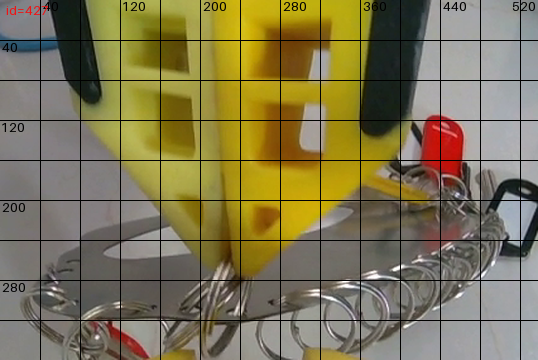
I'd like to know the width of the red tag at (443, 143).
Best guess: 2.1 cm.
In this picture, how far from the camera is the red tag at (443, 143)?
Close to 24.4 cm.
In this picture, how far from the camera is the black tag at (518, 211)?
About 22.2 cm from the camera.
